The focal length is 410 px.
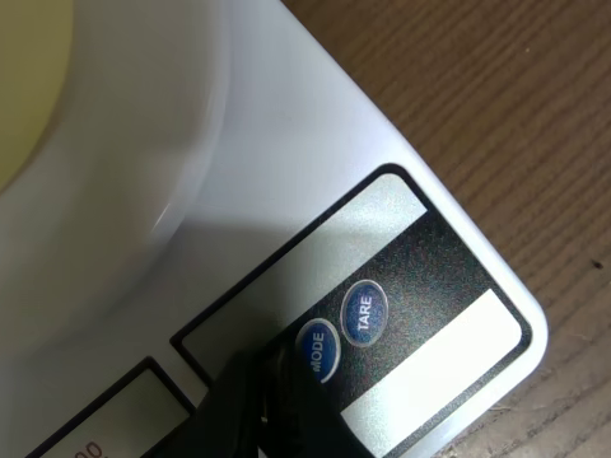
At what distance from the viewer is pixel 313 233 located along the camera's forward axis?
0.097 metres

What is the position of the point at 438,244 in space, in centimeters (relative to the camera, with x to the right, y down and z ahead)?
(3.1, 0.4, 10.0)

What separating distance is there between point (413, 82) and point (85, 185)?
0.094m

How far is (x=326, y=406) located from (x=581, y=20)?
0.131 metres

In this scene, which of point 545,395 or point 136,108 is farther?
point 545,395

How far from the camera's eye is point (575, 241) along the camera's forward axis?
121 mm

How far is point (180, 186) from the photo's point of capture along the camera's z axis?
9.0 cm

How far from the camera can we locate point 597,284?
0.393 feet

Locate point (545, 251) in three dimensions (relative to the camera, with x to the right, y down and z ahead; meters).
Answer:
(0.066, 0.006, 0.120)

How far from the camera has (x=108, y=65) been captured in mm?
83

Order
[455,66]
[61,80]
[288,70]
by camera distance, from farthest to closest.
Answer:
[455,66] > [288,70] > [61,80]

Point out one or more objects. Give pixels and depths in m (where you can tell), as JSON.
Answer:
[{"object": "blue TARE button", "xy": [365, 312], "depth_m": 0.098}, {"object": "blue MODE button", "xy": [313, 353]}]

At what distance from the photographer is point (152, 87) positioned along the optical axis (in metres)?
0.086

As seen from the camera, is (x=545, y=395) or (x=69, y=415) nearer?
(x=69, y=415)

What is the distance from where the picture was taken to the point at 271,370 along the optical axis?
9.5 cm

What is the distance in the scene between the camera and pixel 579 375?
11.7cm

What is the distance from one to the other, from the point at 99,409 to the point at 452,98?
0.125 meters
